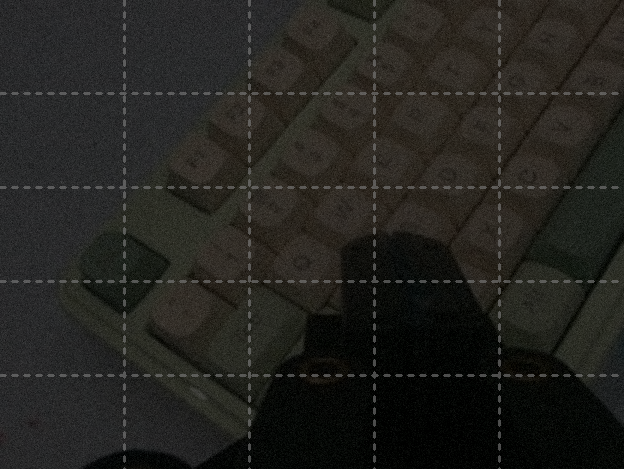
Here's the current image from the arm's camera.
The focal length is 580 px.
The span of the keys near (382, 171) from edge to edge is 1.6 cm.
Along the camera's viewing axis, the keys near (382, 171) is 16.2 cm out.
